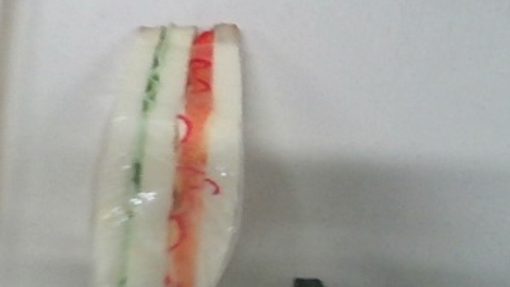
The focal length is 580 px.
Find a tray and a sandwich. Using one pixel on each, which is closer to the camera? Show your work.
Tray: pixel (449, 127), depth ≈ 26.3 cm
Sandwich: pixel (162, 217), depth ≈ 19.0 cm
Compare the depths: 19.0 < 26.3
Answer: sandwich
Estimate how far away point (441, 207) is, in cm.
26.6
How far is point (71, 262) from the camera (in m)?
0.277
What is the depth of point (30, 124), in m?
0.272
